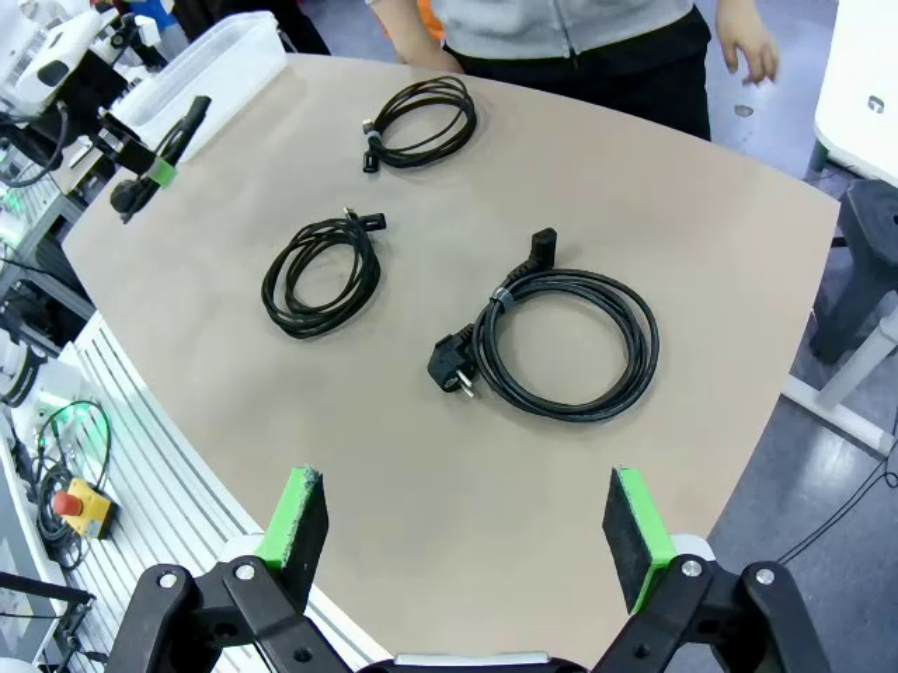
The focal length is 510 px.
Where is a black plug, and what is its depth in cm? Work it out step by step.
Position in the image: (451, 368)
Opposite edges: (452, 334), (452, 391)
Size in the image = 391 - 334 = 57 px
Real size ~ 5.0 cm
Depth = focal length * real size / size in the image = 510 * 5.0 / 57 = 44.7 cm
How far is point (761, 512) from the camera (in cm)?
103.7
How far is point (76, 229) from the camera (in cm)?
84.6
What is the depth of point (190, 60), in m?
0.82
